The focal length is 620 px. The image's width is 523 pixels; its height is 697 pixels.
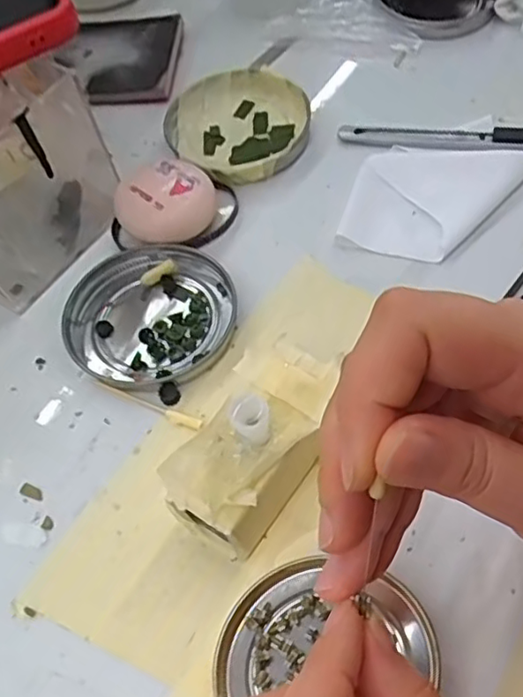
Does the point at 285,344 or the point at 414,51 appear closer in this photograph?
the point at 285,344

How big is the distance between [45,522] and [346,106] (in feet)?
0.911

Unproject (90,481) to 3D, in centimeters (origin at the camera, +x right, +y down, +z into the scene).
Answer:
(-7.1, 6.0, 27.5)

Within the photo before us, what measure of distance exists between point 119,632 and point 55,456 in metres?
0.086

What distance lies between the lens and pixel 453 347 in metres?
0.137

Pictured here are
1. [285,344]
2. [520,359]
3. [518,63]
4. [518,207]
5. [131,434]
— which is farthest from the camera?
[518,63]

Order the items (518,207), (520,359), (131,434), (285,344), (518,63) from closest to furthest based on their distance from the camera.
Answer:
(520,359) < (285,344) < (131,434) < (518,207) < (518,63)

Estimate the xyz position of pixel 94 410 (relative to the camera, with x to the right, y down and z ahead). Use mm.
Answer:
(-73, 31, 296)

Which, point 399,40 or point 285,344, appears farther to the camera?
point 399,40

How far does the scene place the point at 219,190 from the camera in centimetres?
35.8

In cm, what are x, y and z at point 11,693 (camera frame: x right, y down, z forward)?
(-9.3, 13.1, 23.0)

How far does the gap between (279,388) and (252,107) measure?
0.700ft

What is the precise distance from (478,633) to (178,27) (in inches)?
15.56

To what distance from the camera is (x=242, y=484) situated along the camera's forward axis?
22.4 cm

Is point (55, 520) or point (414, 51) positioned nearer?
point (55, 520)

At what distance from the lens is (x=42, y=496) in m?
0.275

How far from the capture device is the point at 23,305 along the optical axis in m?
0.340

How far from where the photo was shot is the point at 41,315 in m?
0.333

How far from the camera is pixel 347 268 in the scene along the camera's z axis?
317 mm

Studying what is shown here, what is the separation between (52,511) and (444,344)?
198 millimetres

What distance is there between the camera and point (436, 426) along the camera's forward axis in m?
0.141

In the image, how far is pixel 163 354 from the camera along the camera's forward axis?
305 millimetres

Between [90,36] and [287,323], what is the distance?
9.89 inches
